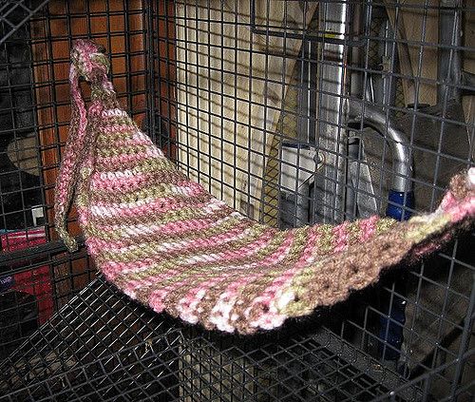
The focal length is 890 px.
Can you tell how far the curved metal tube is from the camera, in mm? The z-distance from the camera to the curved metal tube is 934 mm.
Estimate the true distance between the curved metal tube @ (394,144) and the crocheted hanging strap @ (81,125). (Unit: mm) The vector from the curved metal tube @ (394,144) to the crocheted hanging strap @ (81,125) has a length of 350 mm.
the depth at the crocheted hanging strap @ (81,125), in mm? In camera coordinates, the crocheted hanging strap @ (81,125) has a depth of 1004 mm.
what is distance of pixel (132,274) to the camera
(Unit: mm) The camera's distance to pixel (132,274) comes out to 865 mm.
Which one is deeper in the image, pixel (193,311) or pixel (162,190)? Checking pixel (162,190) against pixel (193,311), the farther from the camera turns out to be pixel (162,190).
Could you estimate how far pixel (60,218) is from the camera, in mm? The camera depth at pixel (60,218) is 1028 mm.
